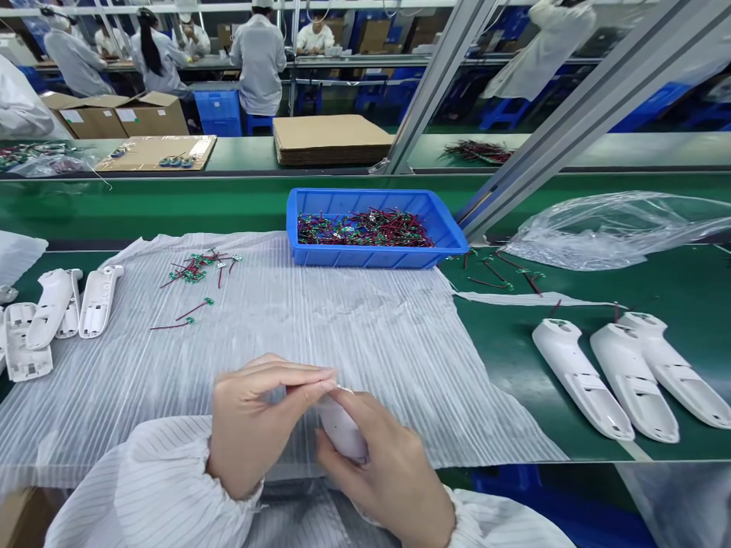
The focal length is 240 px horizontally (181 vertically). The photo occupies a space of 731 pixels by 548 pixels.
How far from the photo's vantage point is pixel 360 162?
70.8 cm

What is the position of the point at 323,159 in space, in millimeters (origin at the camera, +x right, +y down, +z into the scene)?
(-108, -413, 649)

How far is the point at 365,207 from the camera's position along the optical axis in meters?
0.467

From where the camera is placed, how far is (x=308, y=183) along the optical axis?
640 mm

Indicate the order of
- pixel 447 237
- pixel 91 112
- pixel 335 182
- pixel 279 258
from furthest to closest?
pixel 91 112, pixel 335 182, pixel 447 237, pixel 279 258

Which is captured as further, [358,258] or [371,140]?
[371,140]

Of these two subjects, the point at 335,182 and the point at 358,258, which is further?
the point at 335,182

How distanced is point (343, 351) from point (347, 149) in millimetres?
653

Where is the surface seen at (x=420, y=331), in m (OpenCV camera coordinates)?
(0.062, 0.097, 0.359)

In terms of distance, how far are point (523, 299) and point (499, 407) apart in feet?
0.662

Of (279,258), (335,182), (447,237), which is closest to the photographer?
(279,258)

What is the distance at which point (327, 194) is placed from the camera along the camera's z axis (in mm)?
426

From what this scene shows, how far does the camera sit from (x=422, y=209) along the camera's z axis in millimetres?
480

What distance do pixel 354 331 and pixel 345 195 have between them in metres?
0.300

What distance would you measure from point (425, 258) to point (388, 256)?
53mm

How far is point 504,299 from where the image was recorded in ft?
1.439

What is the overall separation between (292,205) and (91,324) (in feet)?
1.190

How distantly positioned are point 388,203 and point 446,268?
0.176 metres

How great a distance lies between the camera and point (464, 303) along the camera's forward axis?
1.353ft

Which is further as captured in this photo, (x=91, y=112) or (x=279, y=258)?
(x=91, y=112)

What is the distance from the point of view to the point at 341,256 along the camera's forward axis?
0.373 m

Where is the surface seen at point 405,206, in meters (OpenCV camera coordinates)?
(0.063, -0.162, 0.488)

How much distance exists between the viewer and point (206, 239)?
13.32 inches
